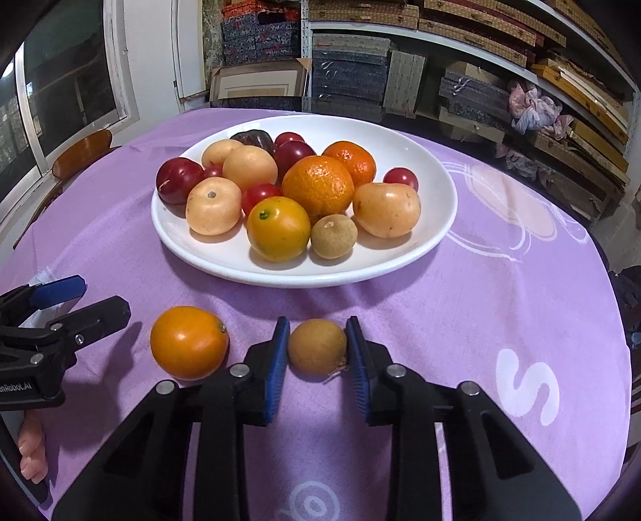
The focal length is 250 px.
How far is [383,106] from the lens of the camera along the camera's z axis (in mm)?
1037

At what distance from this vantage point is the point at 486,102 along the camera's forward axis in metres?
0.750

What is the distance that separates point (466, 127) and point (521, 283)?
1.126 m

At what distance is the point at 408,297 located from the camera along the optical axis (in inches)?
5.70

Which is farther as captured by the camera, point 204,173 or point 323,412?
point 204,173

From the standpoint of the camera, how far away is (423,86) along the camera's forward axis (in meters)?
0.909

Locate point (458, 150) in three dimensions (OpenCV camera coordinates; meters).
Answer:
(0.716, -0.571, 0.992)

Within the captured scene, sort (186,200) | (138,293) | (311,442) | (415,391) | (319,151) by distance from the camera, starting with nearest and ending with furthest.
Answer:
1. (415,391)
2. (311,442)
3. (138,293)
4. (186,200)
5. (319,151)

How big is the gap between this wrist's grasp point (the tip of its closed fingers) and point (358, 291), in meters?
0.036

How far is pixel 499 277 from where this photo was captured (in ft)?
0.515

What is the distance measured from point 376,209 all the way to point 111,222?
0.258 meters

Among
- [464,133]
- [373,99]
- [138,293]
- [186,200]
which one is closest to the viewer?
[138,293]

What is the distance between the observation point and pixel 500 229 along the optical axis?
0.196 m

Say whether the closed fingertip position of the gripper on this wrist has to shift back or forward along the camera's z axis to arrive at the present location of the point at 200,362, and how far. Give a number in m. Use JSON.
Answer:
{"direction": "back", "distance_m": 0.034}

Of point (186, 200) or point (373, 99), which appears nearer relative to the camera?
point (186, 200)

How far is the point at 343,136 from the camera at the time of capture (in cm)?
26.4

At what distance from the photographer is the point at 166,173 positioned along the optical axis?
15.2 centimetres

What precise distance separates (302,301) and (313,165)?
0.278 feet

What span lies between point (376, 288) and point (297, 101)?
1.273m

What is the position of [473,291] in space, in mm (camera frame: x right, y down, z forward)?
(112, 20, 149)

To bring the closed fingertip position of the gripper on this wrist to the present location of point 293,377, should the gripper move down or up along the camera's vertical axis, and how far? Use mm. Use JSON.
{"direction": "down", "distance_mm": 21}

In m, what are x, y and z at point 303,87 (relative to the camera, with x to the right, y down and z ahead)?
(-0.068, -0.884, 1.010)

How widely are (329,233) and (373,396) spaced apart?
9.2cm

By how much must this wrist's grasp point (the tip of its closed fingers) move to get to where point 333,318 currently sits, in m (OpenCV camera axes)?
(0.009, -0.006, 0.008)

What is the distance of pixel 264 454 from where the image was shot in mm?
88

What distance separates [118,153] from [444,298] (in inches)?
22.22

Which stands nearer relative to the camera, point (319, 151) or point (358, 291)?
point (358, 291)
